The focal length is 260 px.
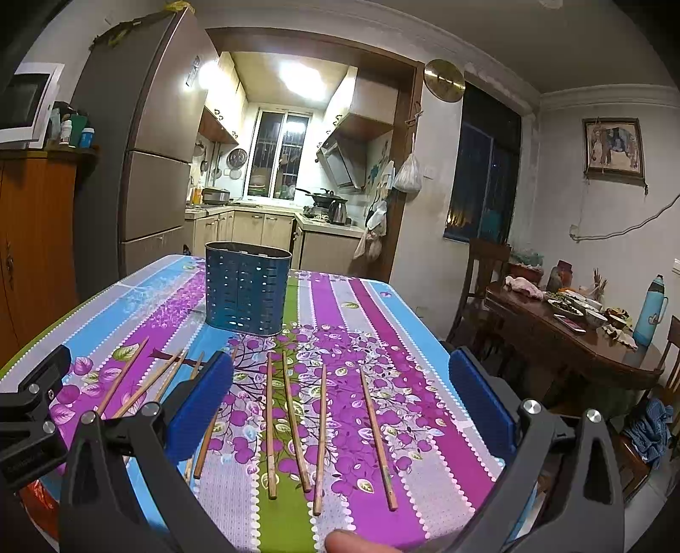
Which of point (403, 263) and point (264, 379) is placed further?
point (403, 263)

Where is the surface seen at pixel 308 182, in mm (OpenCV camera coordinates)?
(-477, -1408, 3512)

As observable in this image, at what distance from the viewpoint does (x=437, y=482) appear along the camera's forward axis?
0.199 metres

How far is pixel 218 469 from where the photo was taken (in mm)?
178

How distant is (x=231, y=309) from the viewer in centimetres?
41.4

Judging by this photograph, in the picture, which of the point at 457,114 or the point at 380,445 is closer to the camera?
the point at 380,445

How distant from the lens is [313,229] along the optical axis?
5.935ft

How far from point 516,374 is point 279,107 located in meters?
4.074

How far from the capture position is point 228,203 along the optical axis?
2.978 m

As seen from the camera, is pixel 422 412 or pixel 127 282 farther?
pixel 127 282

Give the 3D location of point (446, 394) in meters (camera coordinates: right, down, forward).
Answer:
(0.163, 0.175, 0.355)

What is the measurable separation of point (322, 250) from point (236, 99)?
2216mm

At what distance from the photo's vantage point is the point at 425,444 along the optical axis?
0.254 m

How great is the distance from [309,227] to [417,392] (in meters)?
1.582

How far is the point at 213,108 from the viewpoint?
1.687 m

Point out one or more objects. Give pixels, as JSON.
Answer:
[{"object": "dark dining table", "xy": [574, 336]}, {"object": "chair", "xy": [485, 281]}]

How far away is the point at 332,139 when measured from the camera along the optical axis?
2305 mm

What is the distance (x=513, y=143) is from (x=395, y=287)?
177.9cm
